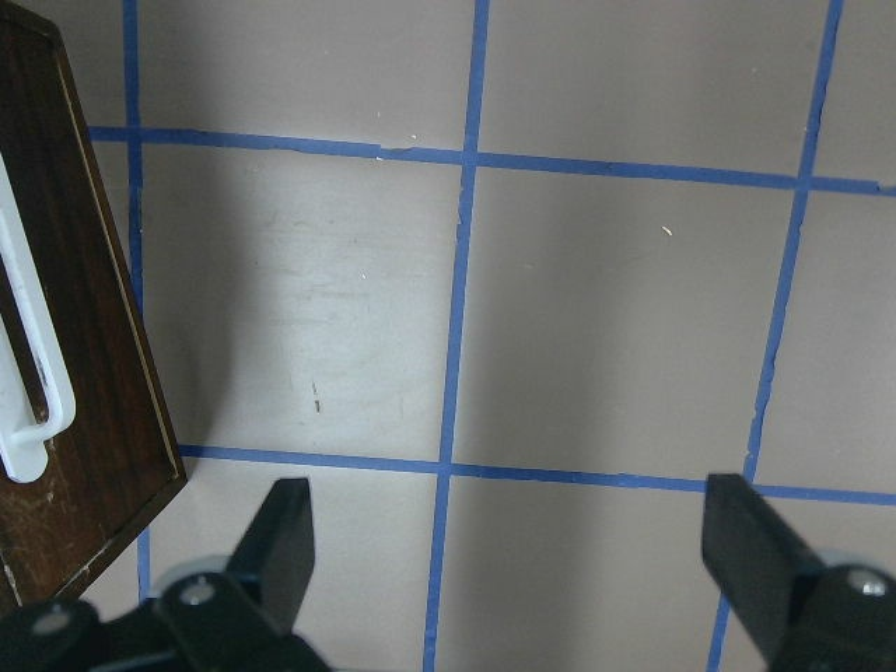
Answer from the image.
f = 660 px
Operator: how far till the fingertips are even with the long white plastic bar handle
Robot: I'd say 0.159 meters.
Operator: What's the lateral misalignment of the long white plastic bar handle relative to the jaws?
Robot: Looks like 0.236 meters left.
